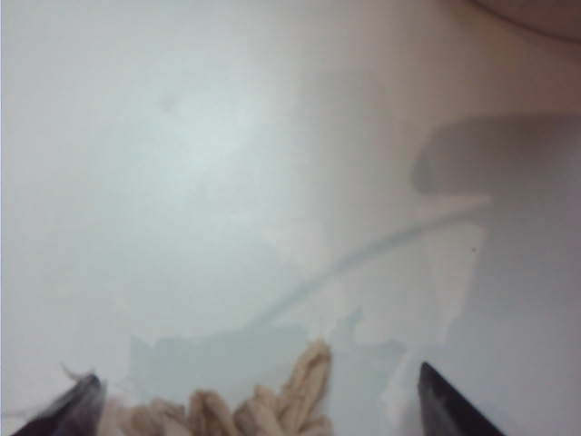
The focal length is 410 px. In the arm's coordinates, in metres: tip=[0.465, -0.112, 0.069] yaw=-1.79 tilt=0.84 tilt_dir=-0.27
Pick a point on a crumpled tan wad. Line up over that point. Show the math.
Crumpled tan wad: at (264, 403)
Spot straight below the gripper: (260, 379)
Error right in the image ~ 0.002 m
Error up in the image ~ -0.007 m
Image right, in the arm's axes = (cos(yaw), sin(yaw)) = (cos(-1.79), sin(-1.79)) = (-0.217, -0.976)
Image up, in the arm's axes = (-sin(yaw), cos(yaw)) = (0.976, -0.217)
Move = error right * image right + error up * image up = 0.002 * (-0.217, -0.976) + (-0.007) * (0.976, -0.217) = (-0.007, 0.000) m
Goal = tip + move = (0.465, -0.112) + (-0.007, 0.000) = (0.458, -0.112) m
Length of the move = sqrt((-0.007)**2 + 0.000**2) = 0.007 m
Already lined up (within 0.02 m)? 0.007 < 0.02, so yes
